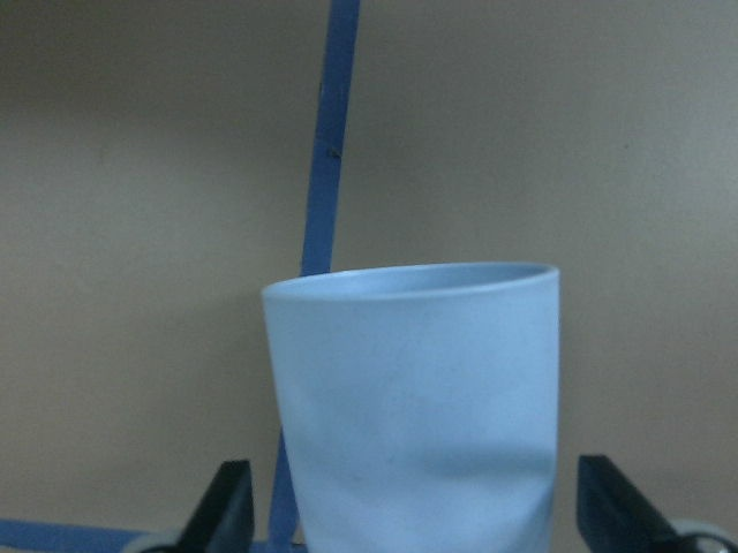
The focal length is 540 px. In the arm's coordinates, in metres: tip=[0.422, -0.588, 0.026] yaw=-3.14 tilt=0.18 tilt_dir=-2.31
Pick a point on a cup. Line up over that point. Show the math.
Cup: at (416, 373)
Going straight down, the gripper lands at: (411, 471)
Offset right in the picture ~ -0.006 m
Offset up in the picture ~ 0.035 m
Picture right, in the arm's axes = (cos(yaw), sin(yaw)) = (cos(-3.14), sin(-3.14)) = (-1.000, -0.002)
Picture up, in the arm's axes = (-sin(yaw), cos(yaw)) = (0.002, -1.000)
Move = offset right * picture right + offset up * picture up = -0.006 * (-1.000, -0.002) + 0.035 * (0.002, -1.000) = (0.006, -0.035) m
Target = tip + move = (0.422, -0.588) + (0.006, -0.035) = (0.428, -0.623) m
Length of the move = sqrt(0.006**2 + (-0.035)**2) = 0.036 m
Lined up before the move (within 0.02 m)? 0.036 >= 0.02, so no
